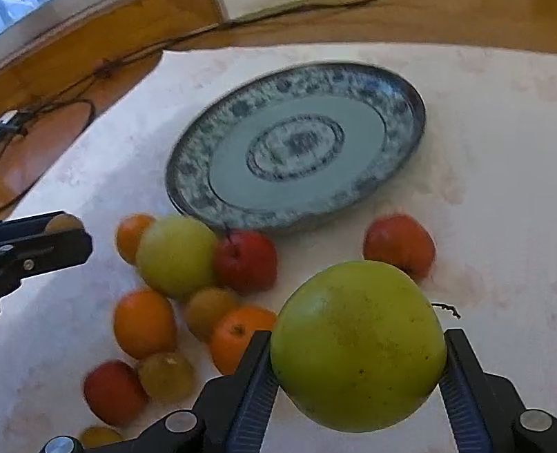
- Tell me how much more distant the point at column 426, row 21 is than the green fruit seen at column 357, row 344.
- about 0.295 metres
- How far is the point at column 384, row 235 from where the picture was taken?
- about 0.183 metres
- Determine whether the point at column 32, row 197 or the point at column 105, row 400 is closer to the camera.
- the point at column 105, row 400
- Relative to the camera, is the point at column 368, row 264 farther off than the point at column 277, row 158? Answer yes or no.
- no
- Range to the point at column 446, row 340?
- about 0.101 metres
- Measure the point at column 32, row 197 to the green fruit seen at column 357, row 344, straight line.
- about 0.394 metres
